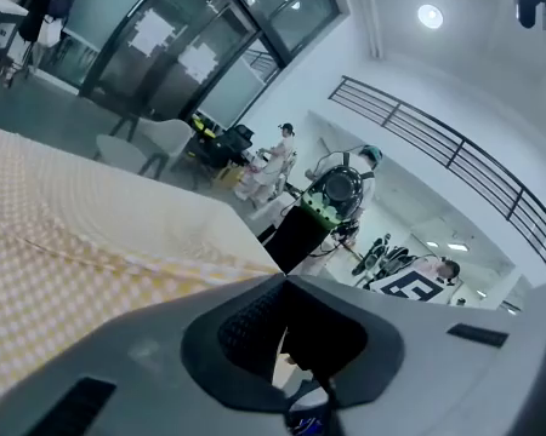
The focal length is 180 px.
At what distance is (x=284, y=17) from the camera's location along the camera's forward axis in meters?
2.11

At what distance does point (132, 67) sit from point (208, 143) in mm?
1613

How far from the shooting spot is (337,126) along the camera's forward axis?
3.56 metres

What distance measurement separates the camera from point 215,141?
2326 millimetres

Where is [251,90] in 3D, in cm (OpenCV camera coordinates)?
(-44.4, -246.7, 301.3)

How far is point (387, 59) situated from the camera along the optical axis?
2.94 m

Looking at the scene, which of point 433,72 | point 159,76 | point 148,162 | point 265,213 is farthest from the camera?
point 433,72

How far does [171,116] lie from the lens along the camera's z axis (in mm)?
2571

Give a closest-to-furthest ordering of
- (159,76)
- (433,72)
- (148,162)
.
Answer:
(148,162) → (159,76) → (433,72)

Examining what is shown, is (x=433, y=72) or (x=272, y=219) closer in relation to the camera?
(x=272, y=219)

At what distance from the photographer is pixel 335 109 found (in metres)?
3.54

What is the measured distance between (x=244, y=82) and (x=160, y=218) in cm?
344.2

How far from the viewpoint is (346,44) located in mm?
2770

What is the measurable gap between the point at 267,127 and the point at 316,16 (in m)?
2.66

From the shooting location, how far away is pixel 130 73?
171.5 cm

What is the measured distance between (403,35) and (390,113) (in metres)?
1.89

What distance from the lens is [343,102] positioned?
11.448 feet

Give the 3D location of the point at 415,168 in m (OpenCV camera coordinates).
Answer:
(2.568, -0.801, 2.685)

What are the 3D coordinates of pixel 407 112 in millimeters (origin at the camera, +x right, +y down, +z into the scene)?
(2737, -2066, 2773)

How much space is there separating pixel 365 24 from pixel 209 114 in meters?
4.08

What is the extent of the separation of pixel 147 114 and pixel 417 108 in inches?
198.12

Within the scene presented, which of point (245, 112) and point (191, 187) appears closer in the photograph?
point (191, 187)
